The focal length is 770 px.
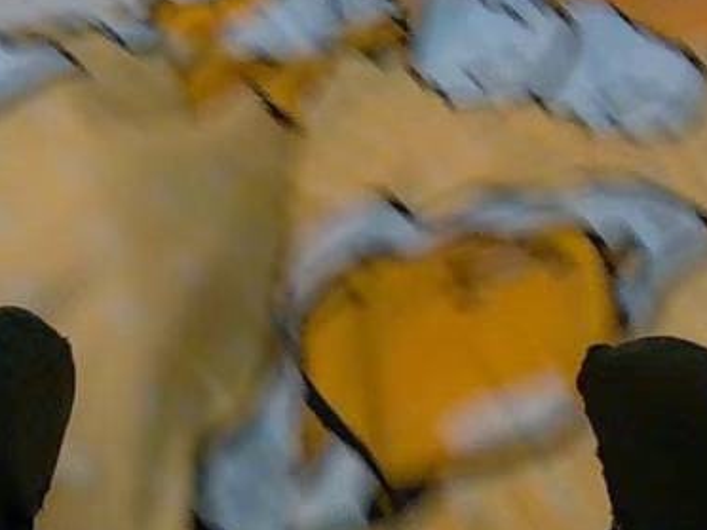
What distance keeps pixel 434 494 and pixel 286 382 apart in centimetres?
6.3

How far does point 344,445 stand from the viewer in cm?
25.9

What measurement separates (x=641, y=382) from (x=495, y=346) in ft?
0.611

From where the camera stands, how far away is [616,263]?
12.14 inches

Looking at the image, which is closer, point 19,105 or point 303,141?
point 19,105

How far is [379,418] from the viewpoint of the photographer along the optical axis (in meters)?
0.263

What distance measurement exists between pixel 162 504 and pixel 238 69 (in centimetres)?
28.1

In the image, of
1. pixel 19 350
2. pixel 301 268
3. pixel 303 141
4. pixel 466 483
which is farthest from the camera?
pixel 303 141

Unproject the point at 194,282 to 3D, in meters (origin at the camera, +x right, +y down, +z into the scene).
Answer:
(-0.052, 0.006, 0.247)

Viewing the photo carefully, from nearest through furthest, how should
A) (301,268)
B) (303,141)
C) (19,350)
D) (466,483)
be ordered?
(19,350) → (466,483) → (301,268) → (303,141)

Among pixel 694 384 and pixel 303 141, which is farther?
pixel 303 141

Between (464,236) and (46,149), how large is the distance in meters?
0.166

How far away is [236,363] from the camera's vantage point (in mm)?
258

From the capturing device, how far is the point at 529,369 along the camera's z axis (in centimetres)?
27.2

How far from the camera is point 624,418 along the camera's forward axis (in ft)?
0.324

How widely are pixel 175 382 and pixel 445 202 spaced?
0.160 metres

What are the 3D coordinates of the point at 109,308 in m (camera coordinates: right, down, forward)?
(-0.073, 0.013, 0.223)

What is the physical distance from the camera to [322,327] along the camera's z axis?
289 mm

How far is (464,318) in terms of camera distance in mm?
289

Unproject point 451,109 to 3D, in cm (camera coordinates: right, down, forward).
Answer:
(4.8, -7.8, 39.8)

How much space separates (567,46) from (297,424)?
0.921 ft

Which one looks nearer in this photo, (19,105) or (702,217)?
(19,105)

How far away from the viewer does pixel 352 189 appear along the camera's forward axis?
0.350 meters
